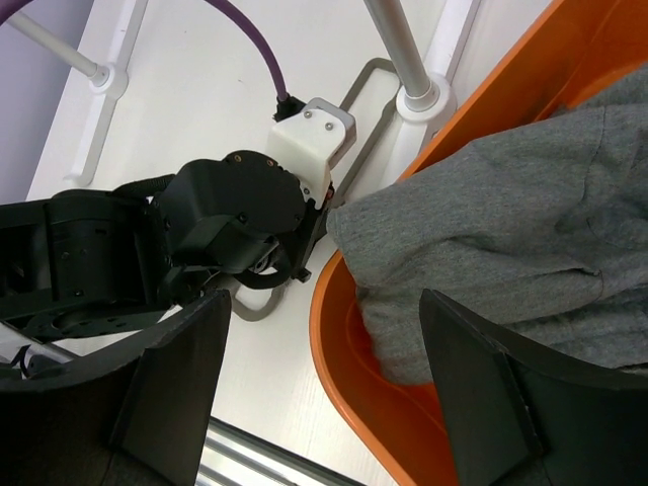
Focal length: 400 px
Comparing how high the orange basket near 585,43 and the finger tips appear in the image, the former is higher.
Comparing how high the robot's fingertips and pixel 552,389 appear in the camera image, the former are higher.
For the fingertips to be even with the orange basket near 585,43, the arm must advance 22.0cm.
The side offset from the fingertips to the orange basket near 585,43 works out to 19.3cm to the right.
